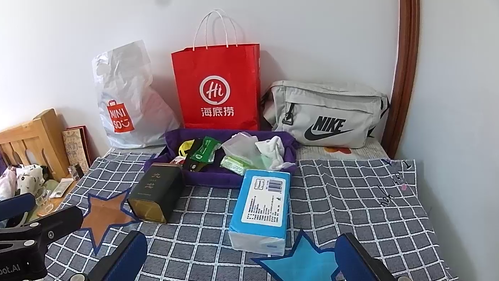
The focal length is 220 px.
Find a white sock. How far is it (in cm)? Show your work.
Pixel: (275, 148)
Edges: (262, 158), (284, 149)
Apparent size = √((284 − 262)² + (158 − 149)²) = 24 px
Actual size ≈ 6.1 cm
Depth = focal length × actual size / apparent size = 220 × 6.1 / 24 = 55.9 cm
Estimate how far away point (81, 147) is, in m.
0.829
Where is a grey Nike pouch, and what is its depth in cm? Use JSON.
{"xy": [325, 114], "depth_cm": 56.2}
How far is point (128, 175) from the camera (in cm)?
54.3
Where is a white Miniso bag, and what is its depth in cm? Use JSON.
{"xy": [129, 101], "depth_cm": 52.5}
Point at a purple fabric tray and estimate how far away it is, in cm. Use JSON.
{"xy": [201, 178], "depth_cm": 48.2}
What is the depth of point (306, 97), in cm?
56.2
